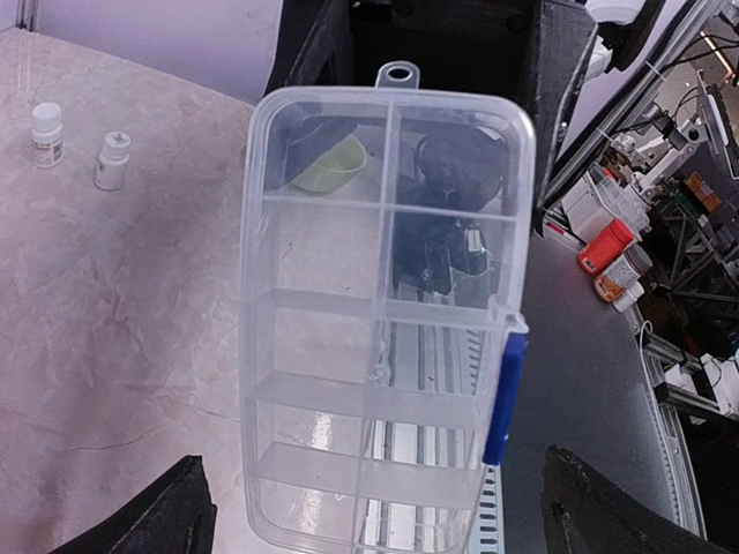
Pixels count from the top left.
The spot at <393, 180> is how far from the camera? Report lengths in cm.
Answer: 8.8
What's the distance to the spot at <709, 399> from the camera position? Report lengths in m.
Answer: 0.591
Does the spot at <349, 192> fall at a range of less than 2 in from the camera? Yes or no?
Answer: no
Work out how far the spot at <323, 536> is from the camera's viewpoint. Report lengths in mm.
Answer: 94
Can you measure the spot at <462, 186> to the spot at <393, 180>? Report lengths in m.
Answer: 0.015
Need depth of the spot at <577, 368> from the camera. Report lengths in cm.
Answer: 47.6
